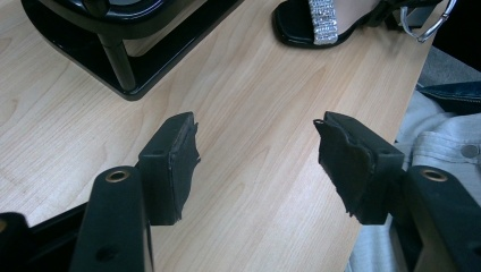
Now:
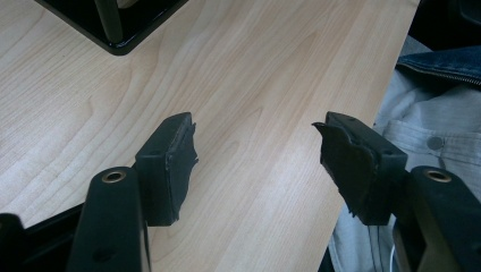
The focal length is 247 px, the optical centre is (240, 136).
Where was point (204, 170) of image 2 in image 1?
[210, 213]
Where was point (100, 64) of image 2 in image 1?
[115, 109]
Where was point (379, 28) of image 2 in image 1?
[393, 58]
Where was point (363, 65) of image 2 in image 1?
[376, 97]
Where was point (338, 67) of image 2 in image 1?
[349, 101]
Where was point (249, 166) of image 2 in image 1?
[254, 208]
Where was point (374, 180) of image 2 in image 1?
on the gripper
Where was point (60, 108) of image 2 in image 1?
[78, 154]
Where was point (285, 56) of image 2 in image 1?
[293, 92]
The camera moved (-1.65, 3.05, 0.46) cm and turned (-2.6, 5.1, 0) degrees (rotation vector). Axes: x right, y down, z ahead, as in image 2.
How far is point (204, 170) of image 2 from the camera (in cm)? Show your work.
In image 1: (210, 213)
Lens distortion: small
Without the rotation = (210, 213) rotated by (2.6, -5.1, 0) degrees = (188, 202)
Disparity in y = 202 - 170 = 32 px
Pixels from centre = 202 - 136 = 66 px
Depth = (focal length * move down - pixels from centre * move ahead) / disparity = (247 * 3.05 - 66 * 0.46) / 32 = (753.35 - 30.36) / 32 = 722.99 / 32 = 22.6 cm
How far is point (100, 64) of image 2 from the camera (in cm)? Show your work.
In image 1: (115, 109)
Lens distortion: small
Without the rotation = (115, 109) rotated by (2.6, -5.1, 0) degrees = (85, 96)
Disparity in y = 96 - 64 = 32 px
Pixels from centre = 96 - 136 = -40 px
Depth = (focal length * move down - pixels from centre * move ahead) / disparity = (247 * 3.05 - (-40) * 0.46) / 32 = (753.35 - (-18.4)) / 32 = 771.75 / 32 = 24.1 cm
